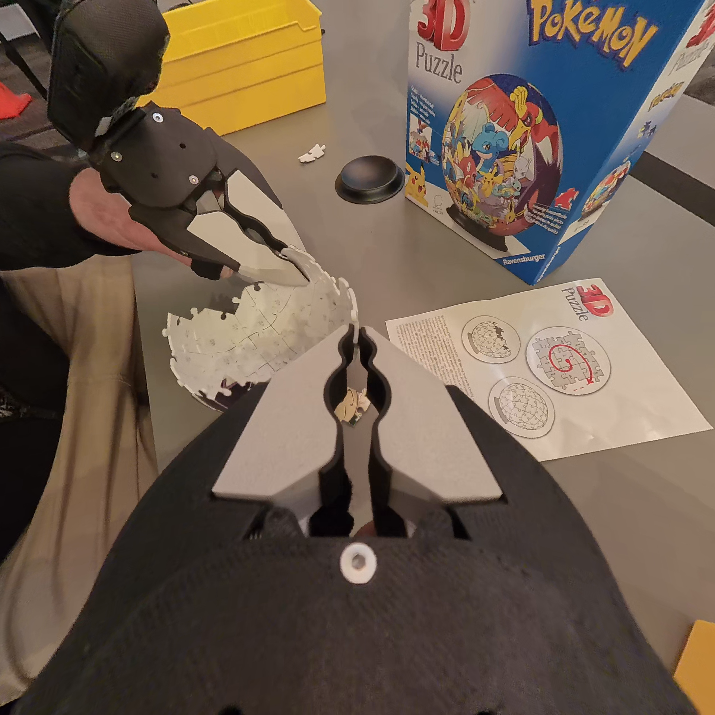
**Question:** Find the real distance, not the image one, between the spot at (481, 291) and the blue puzzle box at (542, 135). No need to be exact.
**Answer:** 13 centimetres or so.

**Question:** Can you tell how far the spot at (226, 317) is from the camera? No need to be exact.
**Answer:** That's 25 centimetres.

**Question:** What's the as-the-crow-flies distance from the black round stand at (369, 180) to the folded leaflet at (542, 367)? No need to be exact.
**Answer:** That's roughly 30 centimetres.

**Question:** Does the camera see the blue puzzle box at (542, 135) at a greater distance than the folded leaflet at (542, 367)? Answer yes or no.
**Answer:** no

